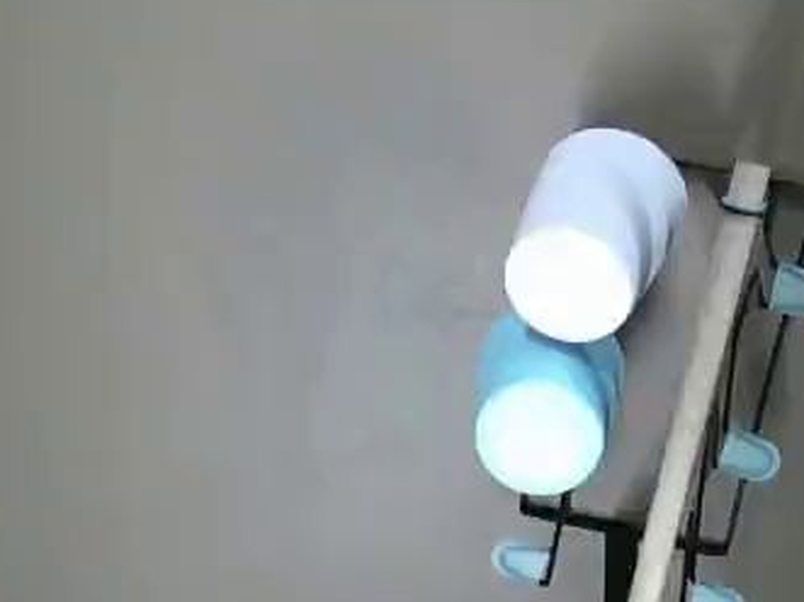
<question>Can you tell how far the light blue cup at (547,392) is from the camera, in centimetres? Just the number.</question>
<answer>40.6</answer>
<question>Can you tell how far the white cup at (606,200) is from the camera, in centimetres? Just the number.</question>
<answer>40.9</answer>
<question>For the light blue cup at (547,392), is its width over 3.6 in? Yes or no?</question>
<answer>no</answer>
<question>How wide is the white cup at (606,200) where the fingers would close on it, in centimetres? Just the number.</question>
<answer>6.5</answer>
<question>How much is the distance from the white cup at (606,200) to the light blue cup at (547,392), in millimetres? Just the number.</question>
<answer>87</answer>
